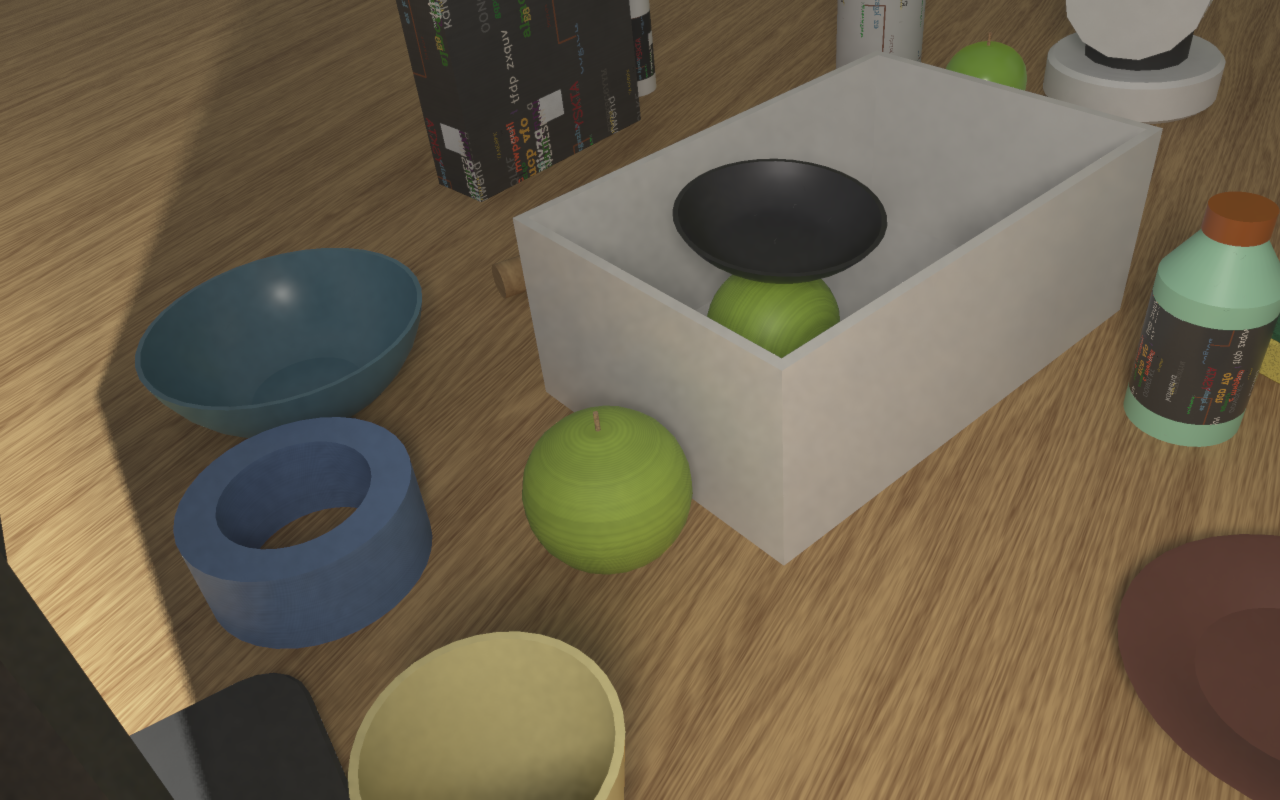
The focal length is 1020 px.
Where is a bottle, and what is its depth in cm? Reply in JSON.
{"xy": [1208, 325], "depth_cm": 49.5}
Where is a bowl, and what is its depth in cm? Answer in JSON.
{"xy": [779, 220], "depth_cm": 59.0}
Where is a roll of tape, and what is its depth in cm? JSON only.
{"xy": [324, 568], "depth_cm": 46.5}
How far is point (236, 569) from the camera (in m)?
0.468
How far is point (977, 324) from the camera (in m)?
0.523
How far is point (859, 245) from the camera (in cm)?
55.7
